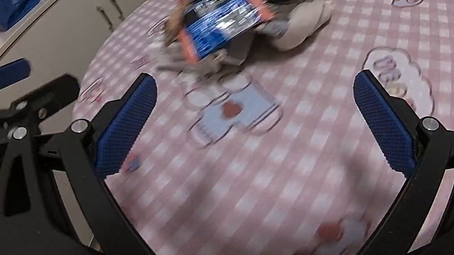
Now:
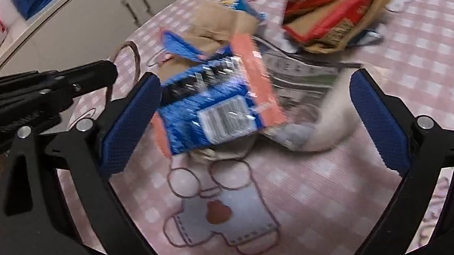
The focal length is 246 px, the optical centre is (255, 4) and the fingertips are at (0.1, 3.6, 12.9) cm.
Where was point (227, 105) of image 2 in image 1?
[234, 13]
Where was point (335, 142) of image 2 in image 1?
[305, 39]
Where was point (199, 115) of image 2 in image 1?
[216, 22]
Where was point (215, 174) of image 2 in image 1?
[223, 84]
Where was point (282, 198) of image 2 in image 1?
[277, 86]
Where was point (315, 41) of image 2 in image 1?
out of view
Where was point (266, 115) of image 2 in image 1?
[260, 14]
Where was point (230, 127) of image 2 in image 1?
[239, 25]
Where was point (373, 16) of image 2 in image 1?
out of view
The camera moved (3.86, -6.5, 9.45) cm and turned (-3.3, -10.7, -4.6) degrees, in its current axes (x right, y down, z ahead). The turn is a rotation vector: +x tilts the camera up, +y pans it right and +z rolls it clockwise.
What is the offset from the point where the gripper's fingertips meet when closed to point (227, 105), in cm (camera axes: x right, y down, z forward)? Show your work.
Match in image 1: (234, 13)
Lens distortion: small
With the camera's turn undone = (234, 13) rotated by (3.3, 10.7, 4.6) degrees = (280, -1)
Disparity in y = -1 - 105 = -106 px
Pixels from centre = -1 - 4 = -5 px
Depth = (focal length * move down - pixels from centre * move ahead) / disparity = (246 * (-6.5) - (-5) * 9.45) / (-106) = (-1599 - (-47.25)) / (-106) = -1551.75 / (-106) = 14.6 cm
Right of the camera ~ -1.8 cm
Down from the camera ~ 6.4 cm
Offset = (right, down, depth) - fingertips = (-1.8, 6.4, 14.6) - (0.1, 3.6, 12.9) = (-1.9, 2.8, 1.7) cm
Would the fingertips close on that exact spot? no
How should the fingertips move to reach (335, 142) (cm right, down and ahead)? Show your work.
Match in image 1: (305, 39)
Lens distortion: too large to triangulate
Estimated depth ~ 14.0 cm
Right of the camera ~ 5.4 cm
Down from the camera ~ 9.3 cm
Offset = (right, down, depth) - fingertips = (5.4, 9.3, 14.0) - (0.1, 3.6, 12.9) = (5.3, 5.7, 1.1) cm
Would the fingertips close on that exact spot? no
